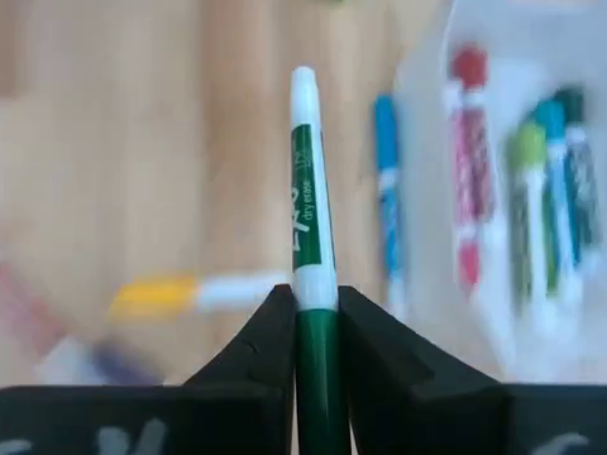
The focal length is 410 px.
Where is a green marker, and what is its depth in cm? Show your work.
Position in the image: (307, 215)
Edge pixels: (292, 262), (334, 260)
Span in pixels = √((334 − 292)² + (262 − 260)²) = 42 px
Actual span ≈ 1.0 cm
Distance from the camera = focal length × actual span ÷ span in pixels = 410 × 1.0 ÷ 42 = 9.8 cm
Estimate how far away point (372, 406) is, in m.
0.072
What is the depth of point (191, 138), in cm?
22.7
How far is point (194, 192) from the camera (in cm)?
22.2
